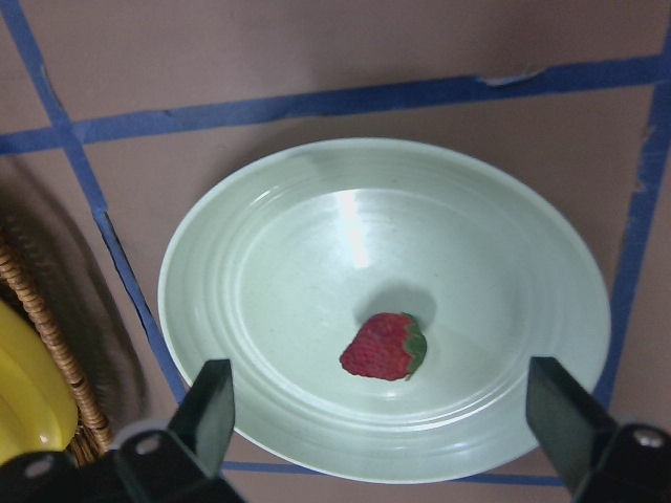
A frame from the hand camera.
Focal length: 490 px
The gripper lines up with the plate at (327, 235) by moving to the left.
The vertical direction in the image that takes the gripper away from the plate at (327, 235) is down.
The plate at (327, 235) is offset from the strawberry at (388, 348), in the camera's directions, by 0.03 m to the left, 0.05 m up and 0.00 m back.
